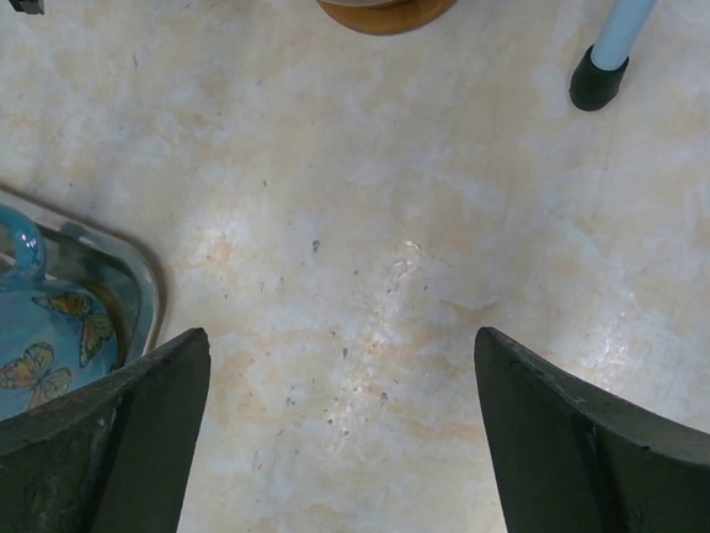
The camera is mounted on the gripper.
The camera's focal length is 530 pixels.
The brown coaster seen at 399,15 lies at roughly 9.9 inches from the camera.
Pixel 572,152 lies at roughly 9.4 inches from the camera.
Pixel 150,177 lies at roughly 12.1 inches from the camera.
